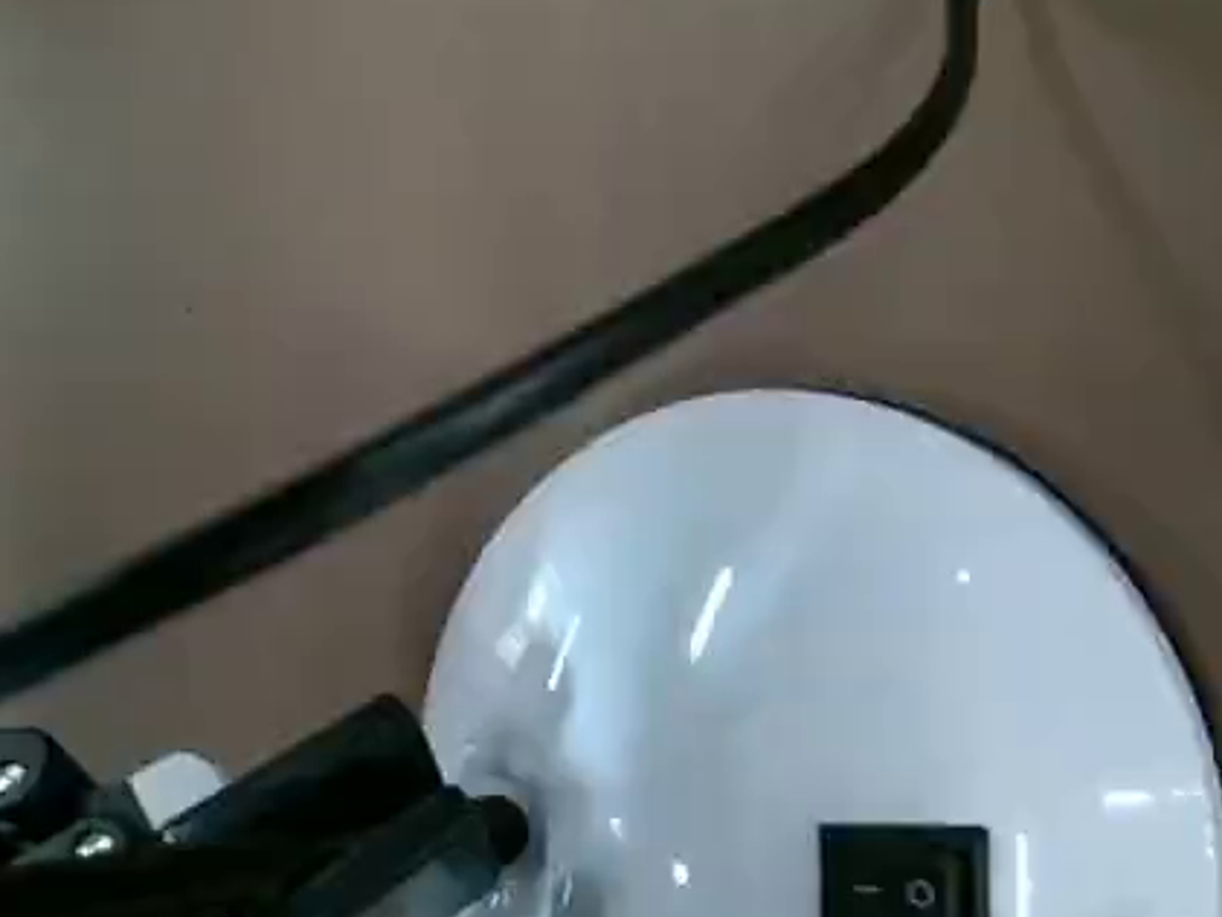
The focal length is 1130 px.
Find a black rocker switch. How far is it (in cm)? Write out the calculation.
Location: (904, 883)
Edges: (819, 885), (988, 885)
Span in the image = 988 − 819 = 169 px
True span ≈ 2.4 cm
Distance = focal length × true span / span in the image = 1130 × 2.4 / 169 = 16.0 cm
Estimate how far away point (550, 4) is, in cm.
21.0
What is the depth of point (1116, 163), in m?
0.159
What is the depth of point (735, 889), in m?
0.176
